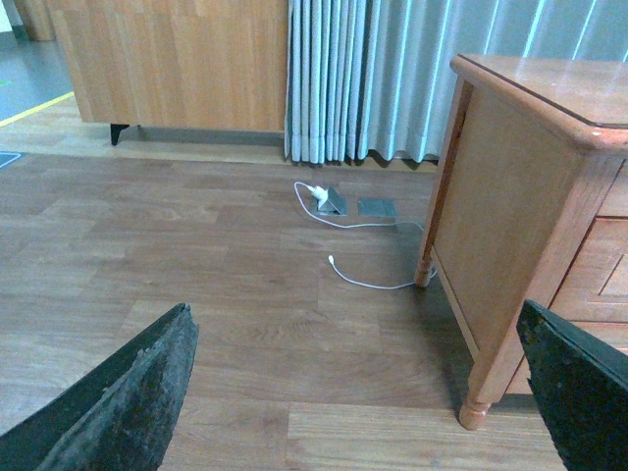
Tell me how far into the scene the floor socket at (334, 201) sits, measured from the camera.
The camera is 130.5 centimeters from the floor socket at (334, 201).
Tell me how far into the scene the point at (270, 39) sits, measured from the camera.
The camera is 141.2 centimeters from the point at (270, 39).
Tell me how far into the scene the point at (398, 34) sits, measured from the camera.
The camera is 135.2 centimeters from the point at (398, 34).
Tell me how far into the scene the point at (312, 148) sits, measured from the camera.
The camera is 153.9 centimeters from the point at (312, 148).
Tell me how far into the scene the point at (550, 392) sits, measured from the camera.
The camera is 8.7 centimeters from the point at (550, 392).
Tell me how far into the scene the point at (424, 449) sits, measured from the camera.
The camera is 62.8 centimeters from the point at (424, 449).
